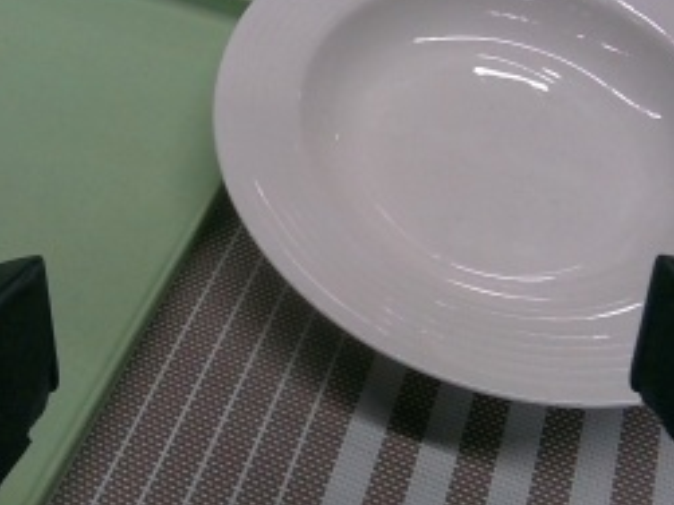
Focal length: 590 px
far object pixel column 527, row 425 vs pixel column 546, row 208: Pixel column 546, row 208.
proximity winner pixel column 232, row 404 vs pixel column 103, row 73: Pixel column 232, row 404.
pixel column 643, row 55 camera depth: 9.6 in.
depth at pixel column 436, row 141: 9.2 in.
distance camera to pixel column 575, row 245: 8.7 in.
distance pixel column 527, row 425 to pixel column 643, row 55: 6.2 in.
